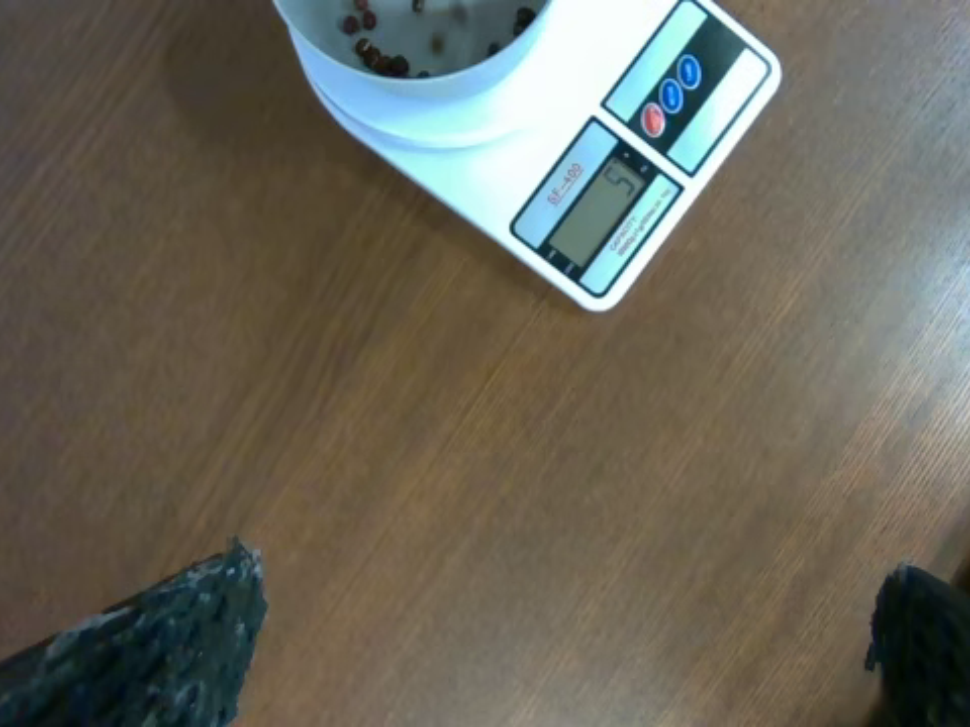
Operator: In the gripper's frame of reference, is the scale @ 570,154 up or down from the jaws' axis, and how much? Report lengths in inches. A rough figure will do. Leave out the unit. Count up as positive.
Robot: 1
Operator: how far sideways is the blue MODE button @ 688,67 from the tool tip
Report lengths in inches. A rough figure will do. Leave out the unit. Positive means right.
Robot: 2
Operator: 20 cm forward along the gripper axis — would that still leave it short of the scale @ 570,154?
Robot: Yes.
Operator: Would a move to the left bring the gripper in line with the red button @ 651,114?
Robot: No.
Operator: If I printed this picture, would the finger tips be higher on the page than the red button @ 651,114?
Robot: No.
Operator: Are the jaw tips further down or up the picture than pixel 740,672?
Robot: Up.
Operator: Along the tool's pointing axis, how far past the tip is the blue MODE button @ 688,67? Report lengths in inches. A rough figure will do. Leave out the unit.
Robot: 11
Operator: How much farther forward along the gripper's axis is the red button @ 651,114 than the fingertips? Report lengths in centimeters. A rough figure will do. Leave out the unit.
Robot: 26
